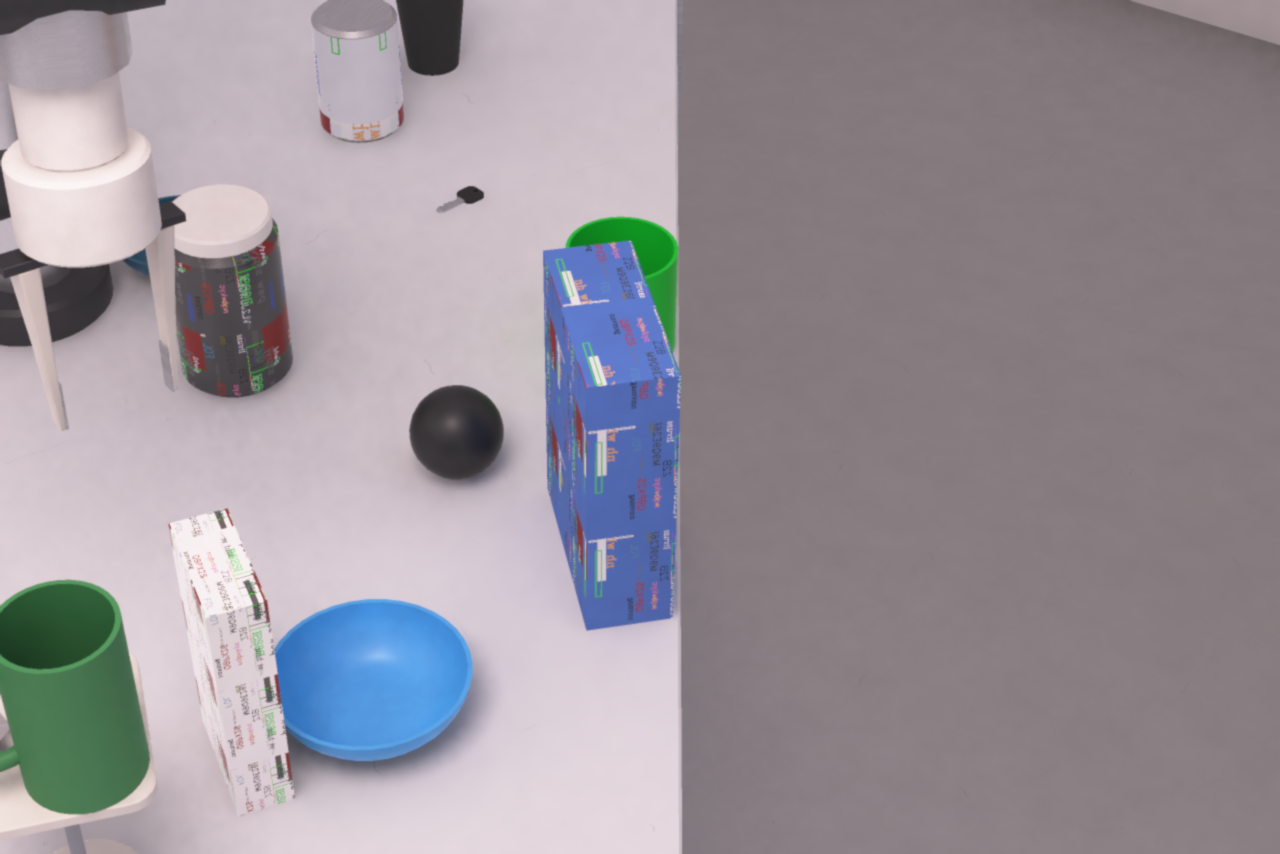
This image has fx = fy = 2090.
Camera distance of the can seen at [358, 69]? 1.79 m
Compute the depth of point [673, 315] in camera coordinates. 1.59 m
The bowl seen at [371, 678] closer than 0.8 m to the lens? no
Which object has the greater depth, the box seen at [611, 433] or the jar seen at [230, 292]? the jar
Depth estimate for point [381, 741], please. 1.30 m
